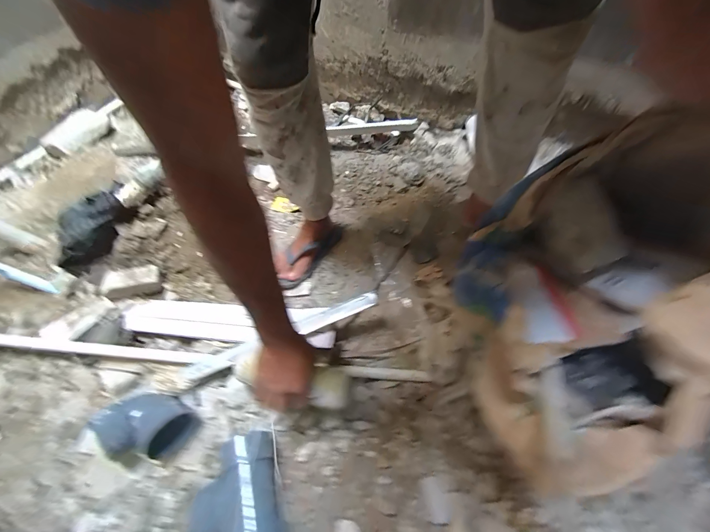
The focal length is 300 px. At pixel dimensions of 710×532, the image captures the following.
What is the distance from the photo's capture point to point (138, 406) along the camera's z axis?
1.950 ft

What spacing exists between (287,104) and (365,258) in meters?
0.401

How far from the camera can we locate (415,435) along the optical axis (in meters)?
0.598

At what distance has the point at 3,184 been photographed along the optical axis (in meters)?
1.254

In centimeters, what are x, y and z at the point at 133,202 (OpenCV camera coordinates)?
(-67.9, -19.6, 92.9)

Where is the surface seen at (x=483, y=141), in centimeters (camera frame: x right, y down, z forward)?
(25.8, -24.9, 60.9)

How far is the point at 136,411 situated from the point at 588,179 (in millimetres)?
820

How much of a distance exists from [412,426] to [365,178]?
767 millimetres

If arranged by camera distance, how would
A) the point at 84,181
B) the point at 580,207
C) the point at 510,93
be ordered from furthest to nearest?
1. the point at 84,181
2. the point at 510,93
3. the point at 580,207

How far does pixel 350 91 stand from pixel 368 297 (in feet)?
2.934

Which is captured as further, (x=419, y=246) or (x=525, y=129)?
(x=419, y=246)

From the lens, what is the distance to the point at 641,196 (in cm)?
32.2

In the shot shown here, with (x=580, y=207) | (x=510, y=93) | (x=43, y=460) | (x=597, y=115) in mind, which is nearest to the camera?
(x=580, y=207)

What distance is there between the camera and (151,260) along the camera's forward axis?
0.880 metres

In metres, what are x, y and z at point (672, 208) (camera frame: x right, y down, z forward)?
(0.316, -0.057, 0.302)

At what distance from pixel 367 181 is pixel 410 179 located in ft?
0.495

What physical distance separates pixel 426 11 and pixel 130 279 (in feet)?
3.517

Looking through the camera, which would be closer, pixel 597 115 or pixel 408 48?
pixel 597 115

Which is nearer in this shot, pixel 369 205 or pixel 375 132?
pixel 369 205

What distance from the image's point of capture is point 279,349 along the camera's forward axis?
450 millimetres

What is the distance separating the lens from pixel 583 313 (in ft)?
1.139

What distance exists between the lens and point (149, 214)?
3.155 ft

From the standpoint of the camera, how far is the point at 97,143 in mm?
1205
